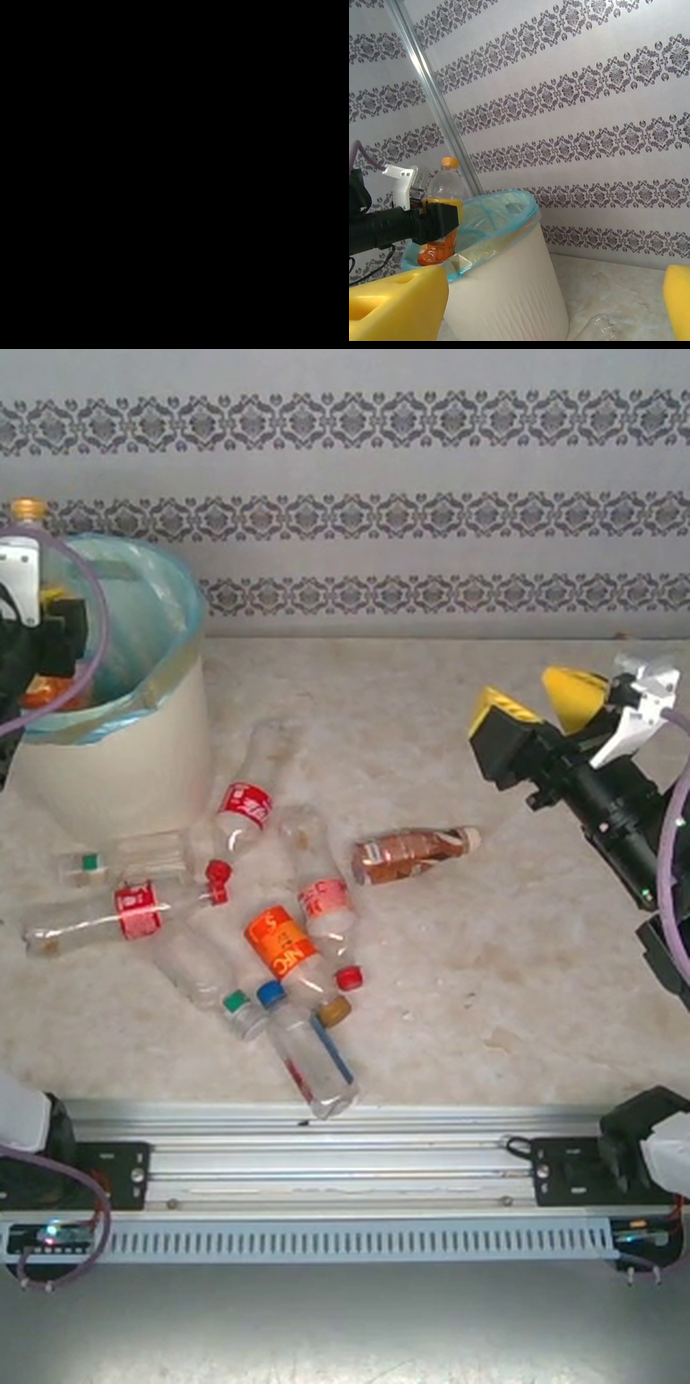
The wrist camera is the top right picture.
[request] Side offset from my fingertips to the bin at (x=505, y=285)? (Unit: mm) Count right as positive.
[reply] -81
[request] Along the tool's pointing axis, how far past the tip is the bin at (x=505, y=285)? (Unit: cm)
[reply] 26.9
